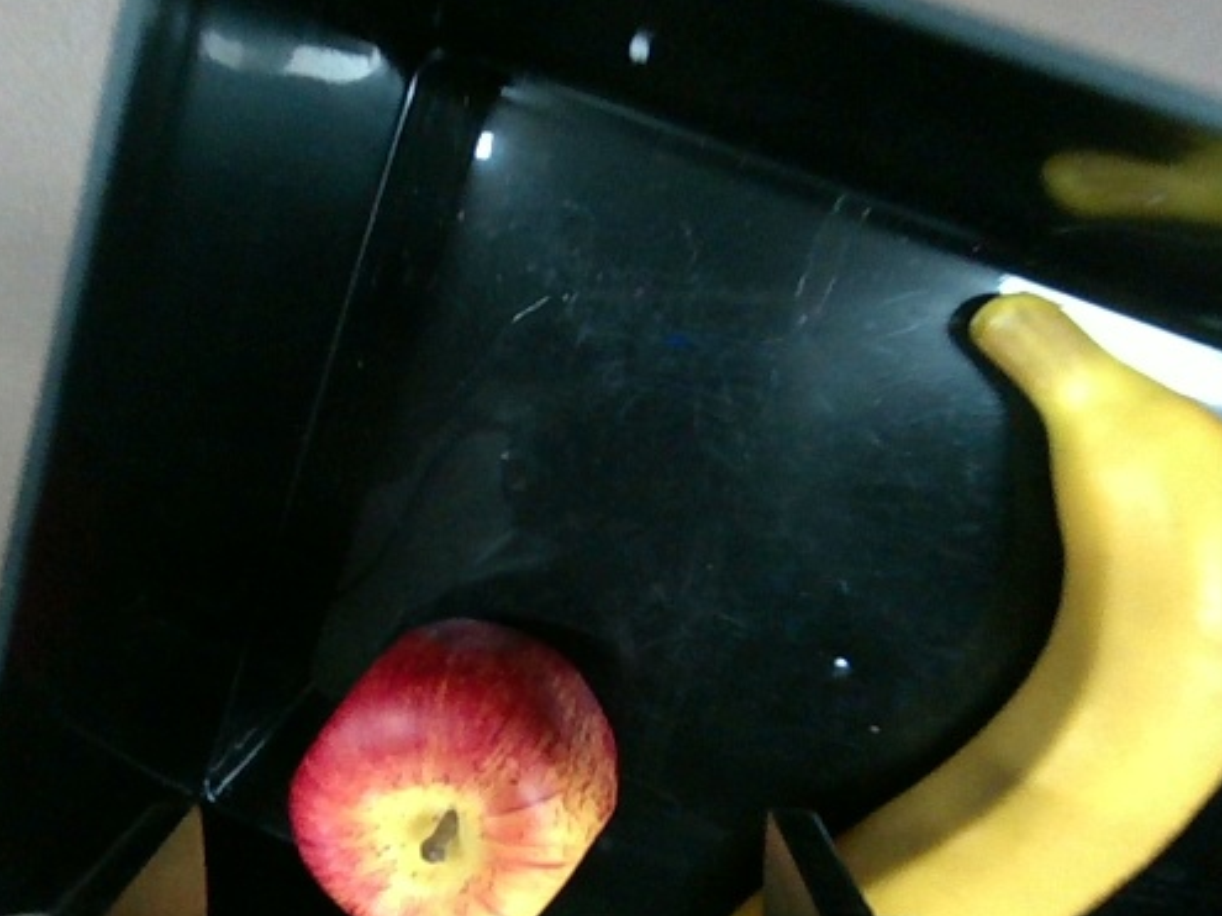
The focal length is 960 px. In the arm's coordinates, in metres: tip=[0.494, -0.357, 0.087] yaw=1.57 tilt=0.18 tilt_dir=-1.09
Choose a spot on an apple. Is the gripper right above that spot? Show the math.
Apple: pixel (455, 786)
Spot straight below the gripper: (516, 784)
Gap right in the picture ≈ -0.012 m
Gap up in the picture ≈ -0.001 m
Picture right, in the arm's axes = (cos(yaw), sin(yaw)) = (cos(1.57), sin(1.57)) = (0.001, 1.000)
Picture up, in the arm's axes = (-sin(yaw), cos(yaw)) = (-1.000, 0.001)
Move = gap right * picture right + gap up * picture up = -0.012 * (0.001, 1.000) + (-0.001) * (-1.000, 0.001) = (0.001, -0.012) m
Goal = tip + move = (0.494, -0.357) + (0.001, -0.012) = (0.495, -0.369) m
Distance to move = sqrt(0.001^2 + (-0.012)^2) = 0.012 m
Lined up (within 0.02 m)? 0.012 < 0.02, so yes
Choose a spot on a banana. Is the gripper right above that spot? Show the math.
Banana: pixel (1124, 727)
Spot straight below the gripper: (516, 784)
Gap right in the picture ≈ 0.122 m
Gap up in the picture ≈ 0.008 m
Picture right, in the arm's axes = (cos(yaw), sin(yaw)) = (cos(1.57), sin(1.57)) = (0.001, 1.000)
Picture up, in the arm's axes = (-sin(yaw), cos(yaw)) = (-1.000, 0.001)
Move = gap right * picture right + gap up * picture up = 0.122 * (0.001, 1.000) + 0.008 * (-1.000, 0.001) = (-0.008, 0.122) m
Goal = tip + move = (0.494, -0.357) + (-0.008, 0.122) = (0.486, -0.235) m
Distance to move = sqrt((-0.008)^2 + 0.122^2) = 0.122 m
Lined up (within 0.02 m)? 0.122 >= 0.02, so no
